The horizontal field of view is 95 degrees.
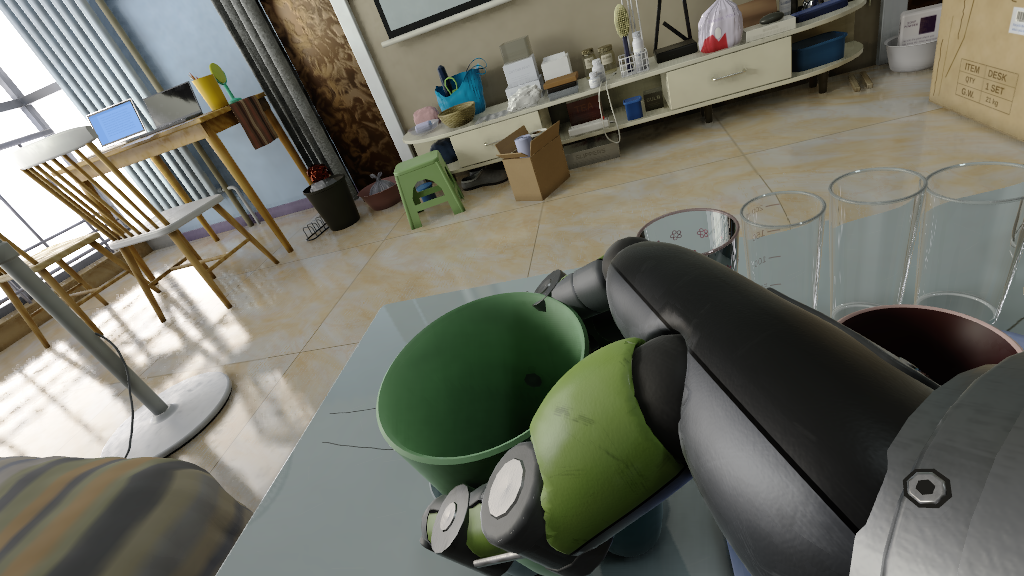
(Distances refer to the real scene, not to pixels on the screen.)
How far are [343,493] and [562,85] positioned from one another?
2.008 meters

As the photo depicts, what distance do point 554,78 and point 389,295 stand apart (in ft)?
4.082

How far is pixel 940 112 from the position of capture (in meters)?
1.602

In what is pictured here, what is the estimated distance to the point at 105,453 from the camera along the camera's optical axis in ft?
4.712

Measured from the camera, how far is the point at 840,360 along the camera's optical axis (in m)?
0.067

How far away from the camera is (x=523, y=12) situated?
223.0cm

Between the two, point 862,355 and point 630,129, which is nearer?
point 862,355

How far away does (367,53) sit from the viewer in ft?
7.907

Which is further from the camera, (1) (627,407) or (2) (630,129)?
(2) (630,129)

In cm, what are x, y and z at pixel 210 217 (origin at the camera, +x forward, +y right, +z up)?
(341.3, -218.4, 51.1)

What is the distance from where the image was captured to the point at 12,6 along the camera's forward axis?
8.668ft

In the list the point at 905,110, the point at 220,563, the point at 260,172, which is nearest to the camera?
the point at 220,563

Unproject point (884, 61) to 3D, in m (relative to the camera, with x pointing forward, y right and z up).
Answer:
(2.107, 1.666, 1.013)

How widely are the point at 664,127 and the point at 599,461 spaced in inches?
98.90

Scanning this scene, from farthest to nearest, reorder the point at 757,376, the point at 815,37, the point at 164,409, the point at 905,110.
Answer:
1. the point at 815,37
2. the point at 905,110
3. the point at 164,409
4. the point at 757,376

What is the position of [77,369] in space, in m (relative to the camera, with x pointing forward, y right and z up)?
(2.140, -1.974, -0.370)

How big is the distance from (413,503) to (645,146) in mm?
2112

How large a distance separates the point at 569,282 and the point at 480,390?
0.067 metres

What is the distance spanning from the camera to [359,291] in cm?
188.1

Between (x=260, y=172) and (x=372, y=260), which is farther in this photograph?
(x=260, y=172)

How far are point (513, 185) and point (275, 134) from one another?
4.799 feet

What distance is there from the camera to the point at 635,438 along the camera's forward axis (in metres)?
0.084

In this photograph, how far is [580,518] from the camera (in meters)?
0.091
